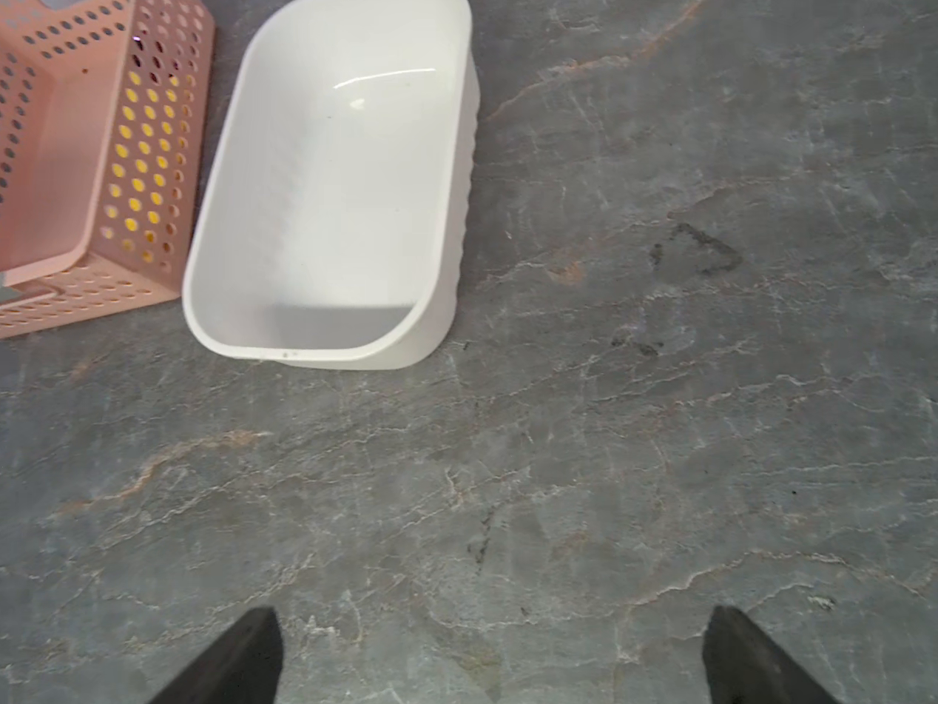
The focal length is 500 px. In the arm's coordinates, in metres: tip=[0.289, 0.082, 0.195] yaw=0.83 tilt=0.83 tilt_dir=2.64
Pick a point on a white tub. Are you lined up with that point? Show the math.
White tub: at (328, 243)
Spot straight below the gripper: (572, 569)
Error right in the image ≈ -0.162 m
Error up in the image ≈ 0.203 m
Image right, in the arm's axes = (cos(yaw), sin(yaw)) = (cos(0.83), sin(0.83)) = (0.675, 0.738)
Image up, in the arm's axes = (-sin(yaw), cos(yaw)) = (-0.738, 0.675)
Move = error right × image right + error up × image up = -0.162 × (0.675, 0.738) + 0.203 × (-0.738, 0.675) = (-0.259, 0.017) m
Target = tip + move = (0.289, 0.082) + (-0.259, 0.017) = (0.030, 0.099) m
Length of the move = √((-0.259)² + 0.017²) = 0.260 m
Lined up (within 0.02 m)? 0.260 ≥ 0.02, so no
